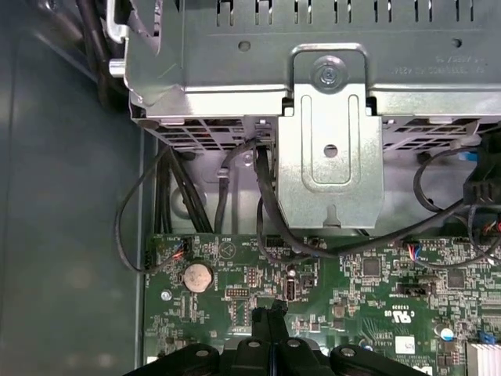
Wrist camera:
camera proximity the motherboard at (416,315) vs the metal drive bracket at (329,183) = metal drive bracket
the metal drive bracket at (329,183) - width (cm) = 5
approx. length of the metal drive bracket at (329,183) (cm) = 9
